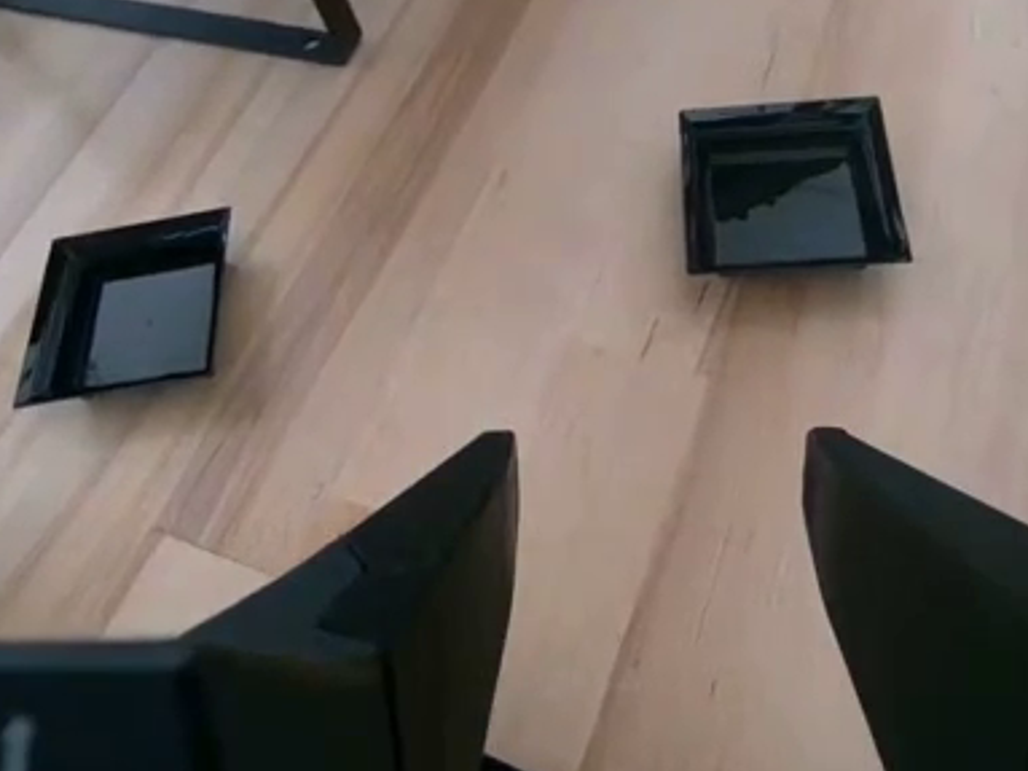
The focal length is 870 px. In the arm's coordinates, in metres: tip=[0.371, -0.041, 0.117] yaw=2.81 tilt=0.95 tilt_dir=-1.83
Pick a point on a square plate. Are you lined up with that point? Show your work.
Square plate: pixel (127, 315)
Where the gripper would land if it went straight down: (680, 685)
Offset right in the image ≈ -0.173 m
Offset up in the image ≈ 0.115 m
Image right, in the arm's axes = (cos(yaw), sin(yaw)) = (cos(2.81), sin(2.81)) = (-0.946, 0.326)
Image up, in the arm's axes = (-sin(yaw), cos(yaw)) = (-0.326, -0.946)
Move = offset right × image right + offset up × image up = -0.173 × (-0.946, 0.326) + 0.115 × (-0.326, -0.946) = (0.126, -0.165) m
New position = tip + move = (0.371, -0.041) + (0.126, -0.165) = (0.497, -0.206) m
Length of the move = √(0.126² + (-0.165)²) = 0.208 m
Lined up (within 0.02 m)? 0.208 ≥ 0.02, so no
